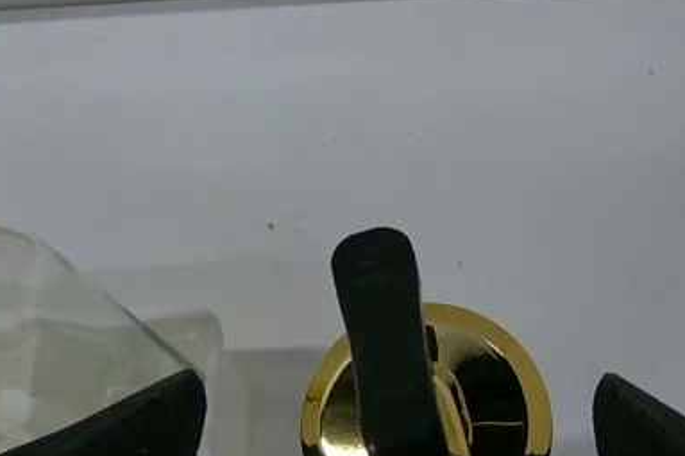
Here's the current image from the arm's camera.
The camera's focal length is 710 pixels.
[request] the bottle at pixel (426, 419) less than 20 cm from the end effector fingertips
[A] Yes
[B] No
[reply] [A]
